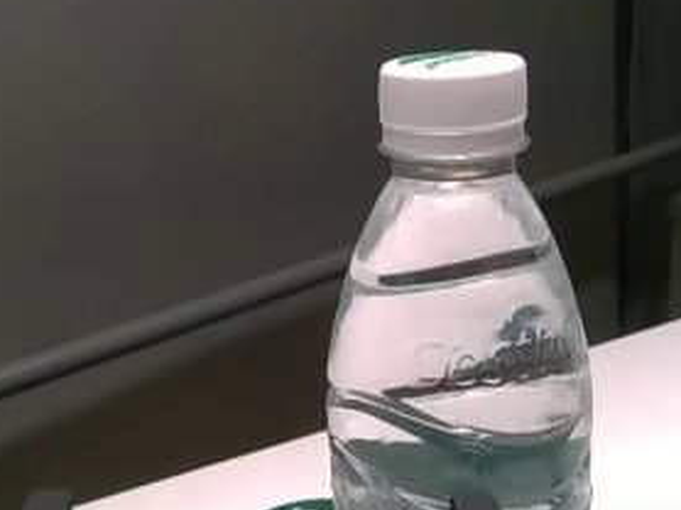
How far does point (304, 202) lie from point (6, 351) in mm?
365

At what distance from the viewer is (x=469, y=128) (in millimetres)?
212

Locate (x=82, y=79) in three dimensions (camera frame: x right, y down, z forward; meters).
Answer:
(-0.236, -0.160, 0.855)

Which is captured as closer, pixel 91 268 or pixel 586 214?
pixel 91 268

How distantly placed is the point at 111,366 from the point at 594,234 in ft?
2.663

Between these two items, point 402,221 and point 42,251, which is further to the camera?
point 42,251

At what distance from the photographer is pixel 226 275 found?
101.3cm

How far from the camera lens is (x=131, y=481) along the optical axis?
1.002 meters

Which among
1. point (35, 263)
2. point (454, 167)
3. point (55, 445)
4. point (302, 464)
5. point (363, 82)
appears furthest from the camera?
point (363, 82)

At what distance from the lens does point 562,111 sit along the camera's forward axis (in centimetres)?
131.7

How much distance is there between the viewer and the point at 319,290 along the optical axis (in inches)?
43.56

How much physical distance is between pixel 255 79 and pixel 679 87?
2.504 ft

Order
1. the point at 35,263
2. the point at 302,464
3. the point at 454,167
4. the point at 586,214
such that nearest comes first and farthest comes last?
the point at 454,167, the point at 302,464, the point at 35,263, the point at 586,214

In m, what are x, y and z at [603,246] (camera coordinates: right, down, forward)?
(0.388, -0.013, 1.501)

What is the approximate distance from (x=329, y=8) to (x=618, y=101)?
0.540 metres

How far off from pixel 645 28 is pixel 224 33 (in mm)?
700

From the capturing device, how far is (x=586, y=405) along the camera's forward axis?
23.4 centimetres

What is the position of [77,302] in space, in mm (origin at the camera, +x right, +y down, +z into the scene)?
(-255, 46, 904)

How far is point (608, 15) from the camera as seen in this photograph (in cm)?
133.1

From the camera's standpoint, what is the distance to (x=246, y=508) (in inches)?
17.42

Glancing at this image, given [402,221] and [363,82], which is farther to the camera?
[363,82]

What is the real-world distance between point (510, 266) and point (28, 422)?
2.579 feet

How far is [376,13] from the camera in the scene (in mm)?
1066
